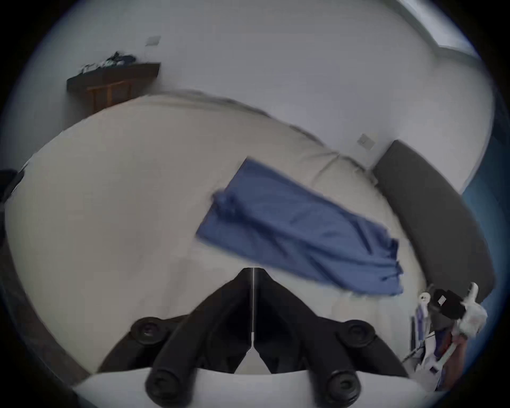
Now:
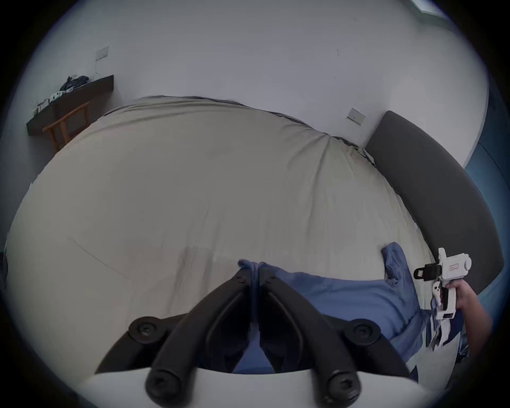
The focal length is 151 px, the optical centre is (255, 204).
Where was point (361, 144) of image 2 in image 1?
[368, 167]
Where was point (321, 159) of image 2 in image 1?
[327, 166]
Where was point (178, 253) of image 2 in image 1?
[216, 182]
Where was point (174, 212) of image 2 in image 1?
[216, 161]
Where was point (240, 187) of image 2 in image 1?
[263, 162]
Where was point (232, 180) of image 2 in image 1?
[258, 157]
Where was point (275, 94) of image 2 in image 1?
[298, 111]
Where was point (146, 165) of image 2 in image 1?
[195, 132]
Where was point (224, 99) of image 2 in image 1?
[254, 106]
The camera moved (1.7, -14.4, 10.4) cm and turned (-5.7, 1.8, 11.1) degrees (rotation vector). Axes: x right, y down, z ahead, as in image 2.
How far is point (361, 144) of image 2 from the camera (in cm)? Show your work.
Match in image 1: (368, 167)
Lens distortion: too large to triangulate
Estimated depth ~ 110.8 cm
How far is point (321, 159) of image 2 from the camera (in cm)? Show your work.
Match in image 1: (327, 166)
Lens distortion: too large to triangulate
Estimated depth ~ 61.4 cm
